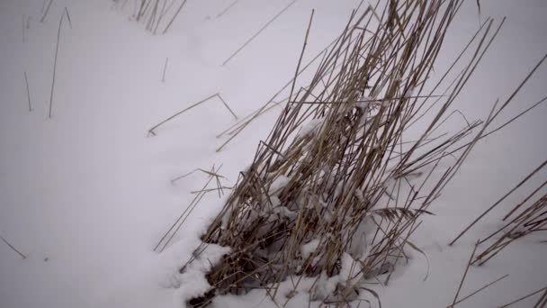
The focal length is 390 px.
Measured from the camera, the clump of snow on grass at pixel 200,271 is 56.5 centimeters away.
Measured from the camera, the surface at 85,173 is 74.4 centimeters away.
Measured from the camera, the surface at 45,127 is 79.9 centimeters away.
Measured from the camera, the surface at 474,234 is 67.1 centimeters away.
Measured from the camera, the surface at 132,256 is 64.1 centimeters away.
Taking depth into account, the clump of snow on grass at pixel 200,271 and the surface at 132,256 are 14.7 centimeters apart.
